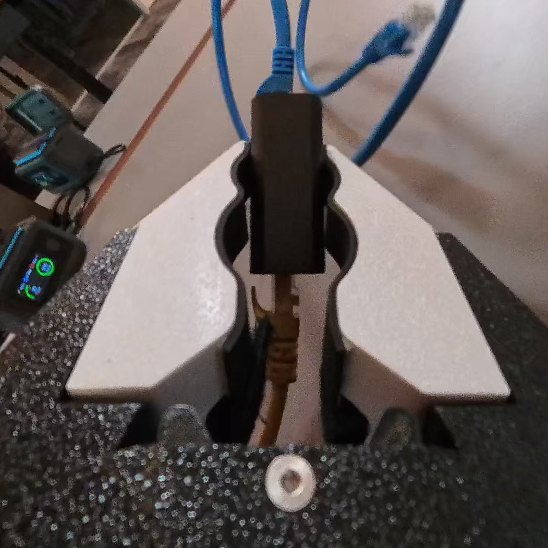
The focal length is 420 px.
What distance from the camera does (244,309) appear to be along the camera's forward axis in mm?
78

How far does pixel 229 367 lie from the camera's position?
76mm

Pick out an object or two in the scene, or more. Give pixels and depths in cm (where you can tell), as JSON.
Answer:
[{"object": "yellow cord plug", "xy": [281, 335]}, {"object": "lit screen", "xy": [36, 279], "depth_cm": 31.7}, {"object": "small black switch", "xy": [287, 194], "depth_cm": 11.2}]

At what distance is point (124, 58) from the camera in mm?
3261

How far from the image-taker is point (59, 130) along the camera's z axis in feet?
1.311

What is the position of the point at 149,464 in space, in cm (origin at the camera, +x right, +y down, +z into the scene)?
(-1.5, 2.2, 5.7)

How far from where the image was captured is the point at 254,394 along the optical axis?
0.343ft

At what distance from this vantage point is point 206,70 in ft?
1.240

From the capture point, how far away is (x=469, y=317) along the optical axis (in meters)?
0.076

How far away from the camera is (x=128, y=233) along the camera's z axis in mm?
94
